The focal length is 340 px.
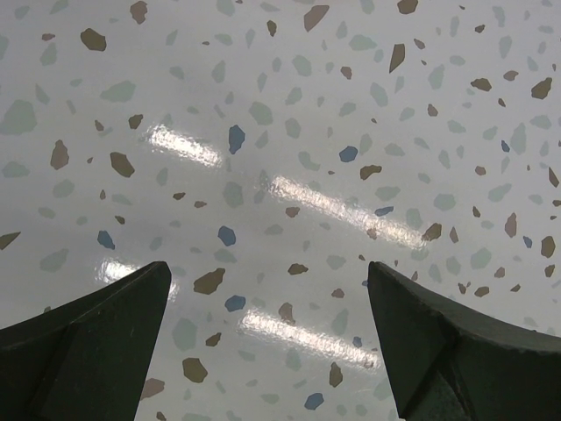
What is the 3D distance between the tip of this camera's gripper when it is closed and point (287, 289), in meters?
0.120

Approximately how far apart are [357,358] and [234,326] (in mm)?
101

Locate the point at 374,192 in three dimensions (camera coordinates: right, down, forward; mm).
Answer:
(71, -17, 273)

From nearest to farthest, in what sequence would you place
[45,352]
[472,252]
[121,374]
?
[45,352] → [121,374] → [472,252]

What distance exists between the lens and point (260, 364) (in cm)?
26.0

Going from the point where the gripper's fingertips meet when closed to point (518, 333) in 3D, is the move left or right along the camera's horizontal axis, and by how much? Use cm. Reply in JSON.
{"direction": "right", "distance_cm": 5.9}

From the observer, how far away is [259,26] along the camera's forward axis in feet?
0.858

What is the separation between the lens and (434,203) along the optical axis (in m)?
0.281

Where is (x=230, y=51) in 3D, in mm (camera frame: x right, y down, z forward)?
(-43, -123, 258)

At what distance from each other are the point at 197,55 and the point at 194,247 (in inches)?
5.66

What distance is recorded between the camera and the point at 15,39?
238 millimetres

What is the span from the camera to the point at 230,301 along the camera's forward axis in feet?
0.843

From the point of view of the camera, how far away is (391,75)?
276 mm

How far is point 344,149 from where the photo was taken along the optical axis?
270 millimetres

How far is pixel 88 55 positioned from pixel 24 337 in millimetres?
238

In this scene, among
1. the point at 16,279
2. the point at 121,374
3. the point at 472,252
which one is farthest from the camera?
the point at 472,252

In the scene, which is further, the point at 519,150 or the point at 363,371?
the point at 519,150

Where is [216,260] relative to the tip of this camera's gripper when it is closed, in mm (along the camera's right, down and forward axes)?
(-44, 10, 108)

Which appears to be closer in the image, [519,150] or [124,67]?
[124,67]

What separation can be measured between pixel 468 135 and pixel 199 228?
23.3 centimetres

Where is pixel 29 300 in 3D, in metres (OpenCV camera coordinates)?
(-0.181, 0.061, 0.237)

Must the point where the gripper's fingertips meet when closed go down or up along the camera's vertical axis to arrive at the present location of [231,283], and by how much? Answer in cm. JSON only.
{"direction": "down", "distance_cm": 2.9}

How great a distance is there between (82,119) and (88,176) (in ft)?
0.135

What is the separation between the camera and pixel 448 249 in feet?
0.925

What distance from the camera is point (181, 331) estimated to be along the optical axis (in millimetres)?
252

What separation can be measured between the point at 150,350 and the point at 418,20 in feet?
1.004

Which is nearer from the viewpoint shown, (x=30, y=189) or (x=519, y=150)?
(x=30, y=189)
